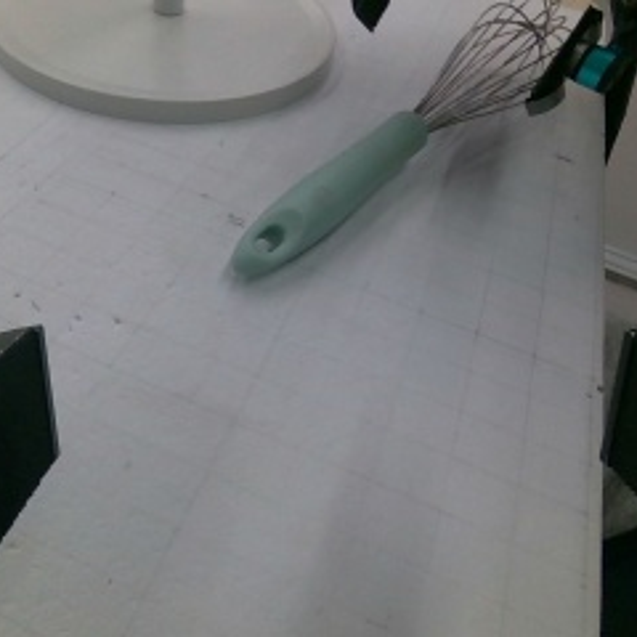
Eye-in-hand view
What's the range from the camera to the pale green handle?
9.6 in.
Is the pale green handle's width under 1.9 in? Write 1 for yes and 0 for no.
1
